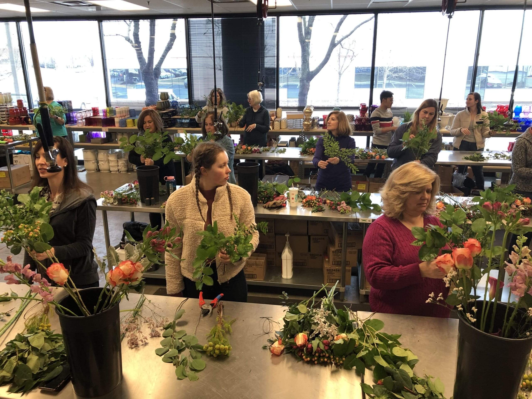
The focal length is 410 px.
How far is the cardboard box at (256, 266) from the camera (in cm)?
377.3
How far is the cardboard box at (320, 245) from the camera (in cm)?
388.9
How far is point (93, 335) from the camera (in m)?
1.254
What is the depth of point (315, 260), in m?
3.947
